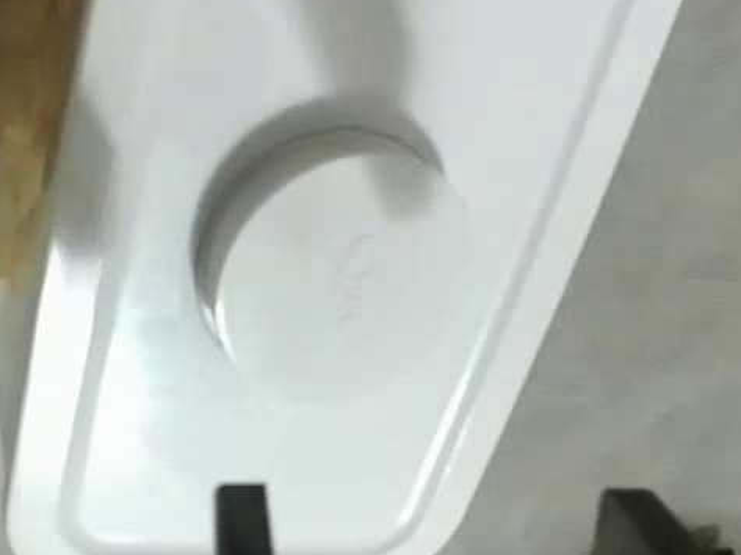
<question>How wide do my fingers need to spread to hold the round button at [331, 254]?
(1) 5.0cm
(2) 10.1cm
(3) 20.3cm</question>
<answer>(1)</answer>
<question>Please report the distance between the lens and the round button at [331, 254].
(1) 33.3cm
(2) 20.5cm</question>
<answer>(2)</answer>
